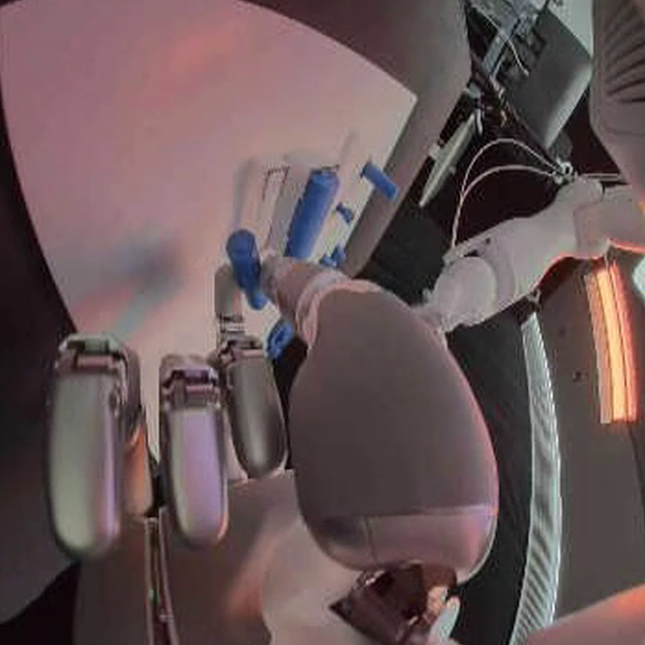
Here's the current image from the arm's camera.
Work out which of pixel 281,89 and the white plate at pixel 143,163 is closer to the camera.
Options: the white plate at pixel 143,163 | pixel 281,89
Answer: the white plate at pixel 143,163
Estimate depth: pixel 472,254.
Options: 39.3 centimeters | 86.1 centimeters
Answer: 39.3 centimeters
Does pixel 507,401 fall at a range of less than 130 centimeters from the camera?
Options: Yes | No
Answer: No
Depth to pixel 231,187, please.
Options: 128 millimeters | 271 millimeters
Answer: 128 millimeters
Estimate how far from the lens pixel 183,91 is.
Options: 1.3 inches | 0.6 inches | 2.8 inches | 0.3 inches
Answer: 2.8 inches
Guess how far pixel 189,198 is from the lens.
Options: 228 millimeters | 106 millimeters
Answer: 106 millimeters
